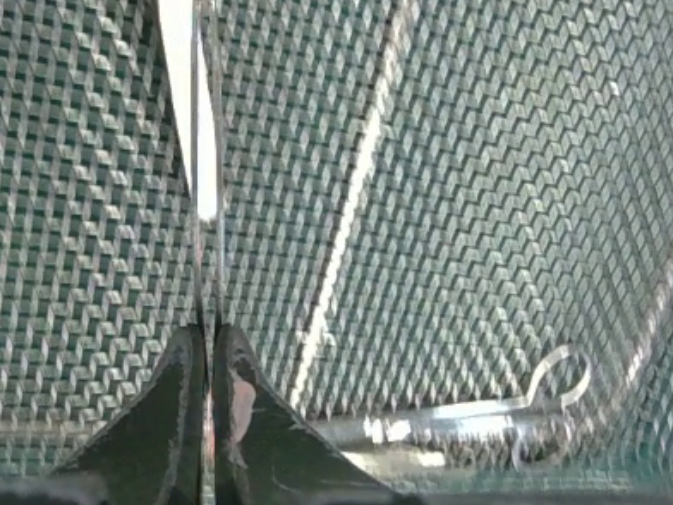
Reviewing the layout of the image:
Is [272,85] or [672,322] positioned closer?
[272,85]

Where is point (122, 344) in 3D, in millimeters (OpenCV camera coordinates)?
(-66, 28, 221)

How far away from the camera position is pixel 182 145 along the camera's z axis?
208mm

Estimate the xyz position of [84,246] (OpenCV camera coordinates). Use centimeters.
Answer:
(-7.2, -0.2, 20.5)

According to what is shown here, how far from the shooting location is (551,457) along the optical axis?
12.60 inches

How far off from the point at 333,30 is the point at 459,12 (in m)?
0.042

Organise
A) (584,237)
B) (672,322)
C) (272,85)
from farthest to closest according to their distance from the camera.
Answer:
(672,322), (584,237), (272,85)

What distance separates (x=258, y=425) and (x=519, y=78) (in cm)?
18.9

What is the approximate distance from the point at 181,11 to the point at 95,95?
0.032 metres

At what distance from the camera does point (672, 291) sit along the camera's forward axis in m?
0.321

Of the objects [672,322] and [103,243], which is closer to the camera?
[103,243]

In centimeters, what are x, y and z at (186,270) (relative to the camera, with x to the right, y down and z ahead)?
(-4.6, 0.5, 22.1)

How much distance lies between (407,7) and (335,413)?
0.451 ft

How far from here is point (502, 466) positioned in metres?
0.308

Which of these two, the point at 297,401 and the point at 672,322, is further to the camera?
the point at 672,322

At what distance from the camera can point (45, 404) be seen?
0.708 feet

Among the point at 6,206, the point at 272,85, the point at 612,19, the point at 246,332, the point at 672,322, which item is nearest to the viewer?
the point at 6,206

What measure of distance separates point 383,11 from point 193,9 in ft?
0.191

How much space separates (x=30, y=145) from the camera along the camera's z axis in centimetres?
18.8

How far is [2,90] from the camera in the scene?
18.0cm

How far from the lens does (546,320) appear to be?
295 millimetres

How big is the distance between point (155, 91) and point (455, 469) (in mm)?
186

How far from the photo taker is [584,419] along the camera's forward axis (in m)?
0.323
